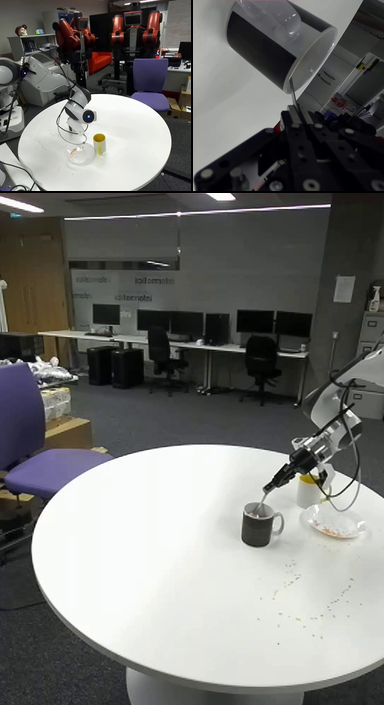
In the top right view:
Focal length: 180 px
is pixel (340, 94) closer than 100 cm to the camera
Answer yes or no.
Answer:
No.
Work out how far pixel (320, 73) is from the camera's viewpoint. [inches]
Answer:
98.3 in or so.
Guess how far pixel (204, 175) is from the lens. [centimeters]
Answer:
Around 7.8 cm.
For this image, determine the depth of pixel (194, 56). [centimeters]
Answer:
About 19.2 cm from the camera.
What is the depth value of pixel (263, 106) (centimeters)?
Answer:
I'd say 50.4 cm.
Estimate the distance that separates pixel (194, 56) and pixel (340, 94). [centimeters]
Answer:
Close to 288.4 cm.
